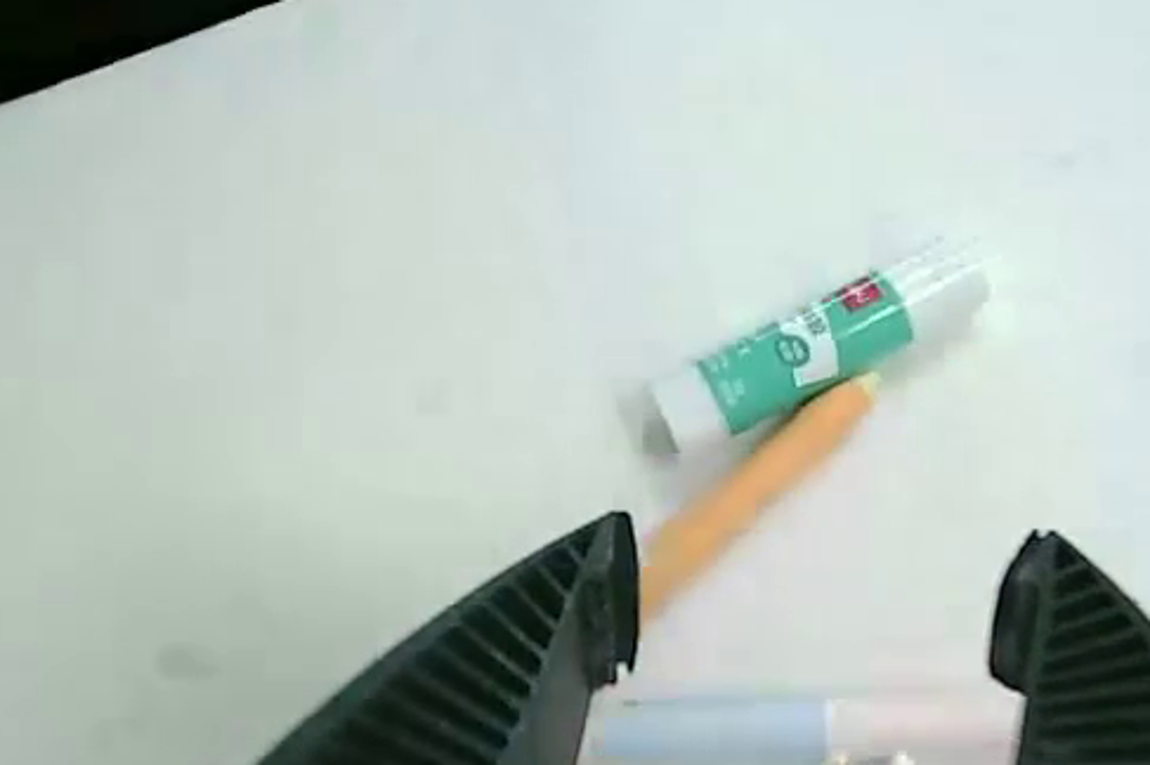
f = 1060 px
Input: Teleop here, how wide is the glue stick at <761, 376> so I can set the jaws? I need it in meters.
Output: 0.020
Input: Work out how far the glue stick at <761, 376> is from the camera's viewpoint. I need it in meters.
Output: 0.258
